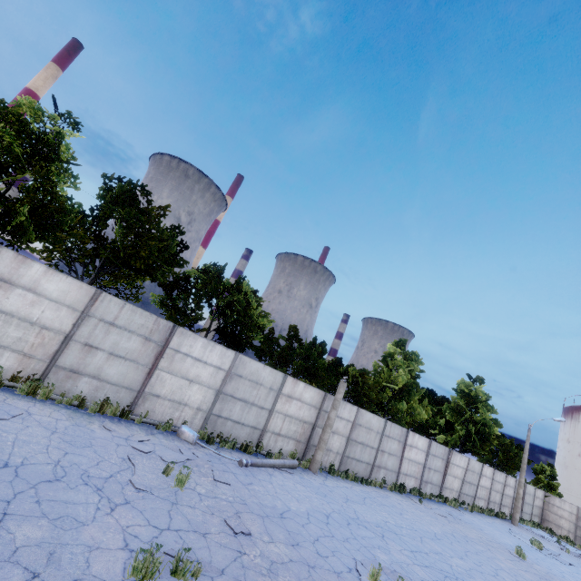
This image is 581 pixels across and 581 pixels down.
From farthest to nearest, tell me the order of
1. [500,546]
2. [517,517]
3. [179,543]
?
[517,517] → [500,546] → [179,543]

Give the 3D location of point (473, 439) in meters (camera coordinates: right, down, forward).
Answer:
(18.01, 14.70, 28.59)

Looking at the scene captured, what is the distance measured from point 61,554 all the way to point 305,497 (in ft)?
27.6

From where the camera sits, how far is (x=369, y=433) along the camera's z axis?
18156 mm

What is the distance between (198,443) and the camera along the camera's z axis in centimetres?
1087

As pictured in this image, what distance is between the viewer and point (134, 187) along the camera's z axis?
14266mm

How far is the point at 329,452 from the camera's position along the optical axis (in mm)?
16312

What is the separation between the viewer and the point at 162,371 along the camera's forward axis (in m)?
11.6

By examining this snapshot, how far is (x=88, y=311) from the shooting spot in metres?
10.3

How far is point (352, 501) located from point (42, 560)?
11.8m

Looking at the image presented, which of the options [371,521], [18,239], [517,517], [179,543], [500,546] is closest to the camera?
[179,543]

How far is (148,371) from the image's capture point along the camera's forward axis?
37.3ft

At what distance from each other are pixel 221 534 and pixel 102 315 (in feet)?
26.7

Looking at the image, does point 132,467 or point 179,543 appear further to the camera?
point 132,467

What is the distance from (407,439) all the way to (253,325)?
13.6 m

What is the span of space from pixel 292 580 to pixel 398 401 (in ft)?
67.7

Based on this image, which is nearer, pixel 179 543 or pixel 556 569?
pixel 179 543

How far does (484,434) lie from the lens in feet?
90.2

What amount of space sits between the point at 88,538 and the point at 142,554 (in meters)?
0.91

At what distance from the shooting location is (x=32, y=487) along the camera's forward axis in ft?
17.4

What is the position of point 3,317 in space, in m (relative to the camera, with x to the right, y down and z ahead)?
(-9.04, 0.84, 9.14)

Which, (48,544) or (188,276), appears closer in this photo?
(48,544)

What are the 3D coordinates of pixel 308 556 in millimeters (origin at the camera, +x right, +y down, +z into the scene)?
(423, 6359, 6934)
